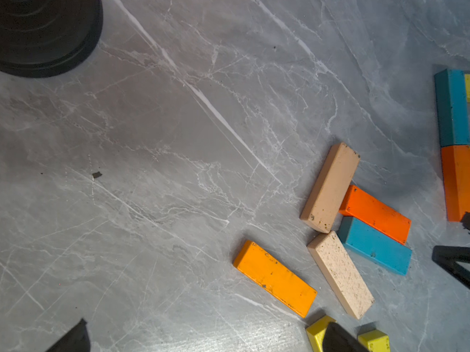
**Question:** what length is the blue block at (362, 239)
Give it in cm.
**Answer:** 9.1 centimetres

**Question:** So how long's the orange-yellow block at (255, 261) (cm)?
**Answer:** 8.8 centimetres

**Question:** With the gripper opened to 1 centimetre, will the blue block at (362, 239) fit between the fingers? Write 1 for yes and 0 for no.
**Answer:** 0

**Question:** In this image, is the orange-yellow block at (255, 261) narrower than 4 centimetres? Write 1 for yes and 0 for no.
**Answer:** 1

